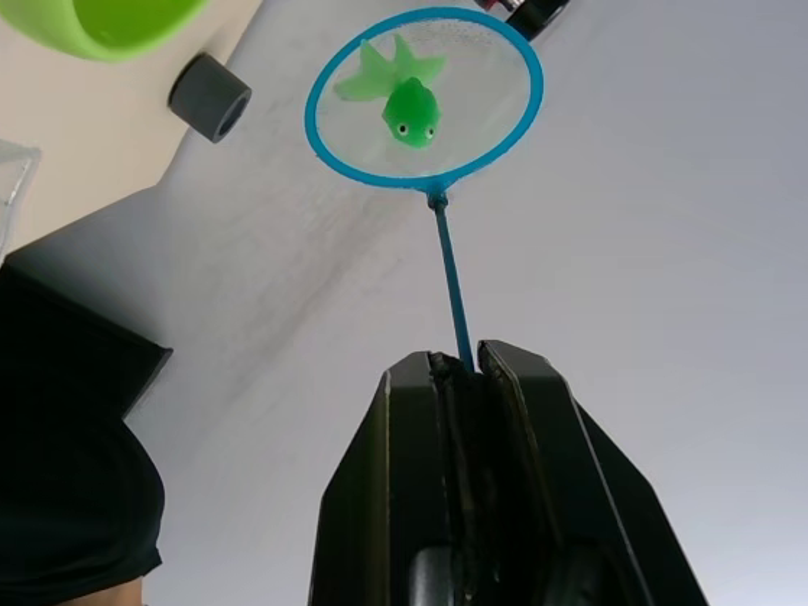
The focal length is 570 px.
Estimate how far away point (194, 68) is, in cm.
50.3
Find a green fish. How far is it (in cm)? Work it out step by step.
Pixel: (408, 106)
Edge pixels: (360, 60), (438, 110)
Size in pixels = √((438 − 360)² + (110 − 60)²) = 93 px
Physical size ≈ 3.0 cm
Distance from the camera = focal length × physical size ÷ size in pixels = 570 × 3.0 ÷ 93 = 18.4 cm
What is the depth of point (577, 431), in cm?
6.7
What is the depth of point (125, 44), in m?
0.190
